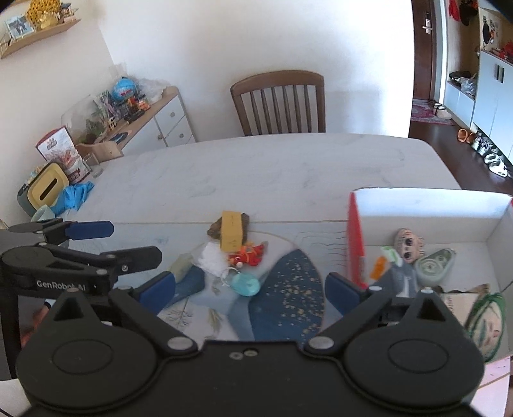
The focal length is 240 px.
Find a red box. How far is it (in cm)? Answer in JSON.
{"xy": [354, 237], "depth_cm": 24.4}
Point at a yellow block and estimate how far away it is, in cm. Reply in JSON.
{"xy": [231, 234], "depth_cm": 34.4}
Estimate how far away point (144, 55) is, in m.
0.99
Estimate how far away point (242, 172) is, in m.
0.52
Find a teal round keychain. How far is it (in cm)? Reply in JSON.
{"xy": [245, 285], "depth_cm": 31.3}
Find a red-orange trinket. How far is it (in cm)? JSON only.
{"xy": [248, 254], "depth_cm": 35.3}
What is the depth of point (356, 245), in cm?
23.5
